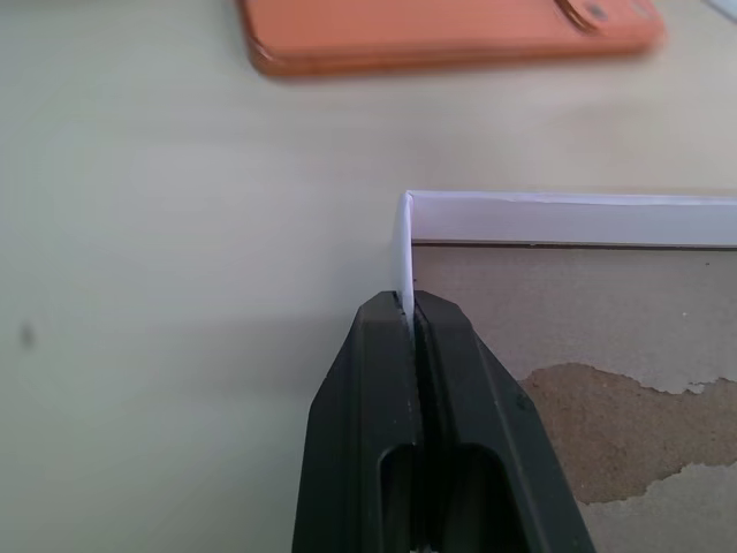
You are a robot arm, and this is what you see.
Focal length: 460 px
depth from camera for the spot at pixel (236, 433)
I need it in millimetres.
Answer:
About 90 mm
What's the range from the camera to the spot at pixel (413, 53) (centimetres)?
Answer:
About 15.9 cm
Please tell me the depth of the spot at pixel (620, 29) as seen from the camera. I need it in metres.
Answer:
About 0.182 m
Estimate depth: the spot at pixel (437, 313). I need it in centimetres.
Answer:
About 8.0 cm
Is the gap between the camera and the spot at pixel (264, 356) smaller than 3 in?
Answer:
No
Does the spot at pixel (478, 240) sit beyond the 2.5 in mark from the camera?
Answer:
Yes
